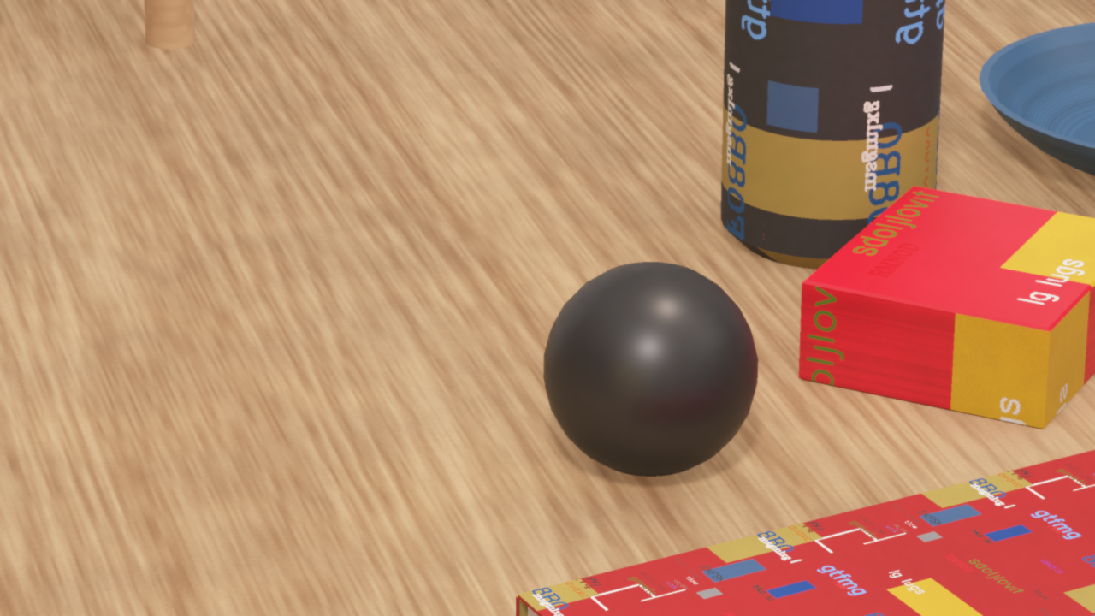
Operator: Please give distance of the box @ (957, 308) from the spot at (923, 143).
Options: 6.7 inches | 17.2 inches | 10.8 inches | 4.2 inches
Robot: 4.2 inches
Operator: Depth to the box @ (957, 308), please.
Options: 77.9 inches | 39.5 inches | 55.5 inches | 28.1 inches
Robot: 39.5 inches
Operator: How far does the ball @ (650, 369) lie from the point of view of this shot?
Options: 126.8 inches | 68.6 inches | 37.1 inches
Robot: 37.1 inches
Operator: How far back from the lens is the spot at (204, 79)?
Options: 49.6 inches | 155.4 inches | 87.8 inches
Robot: 49.6 inches
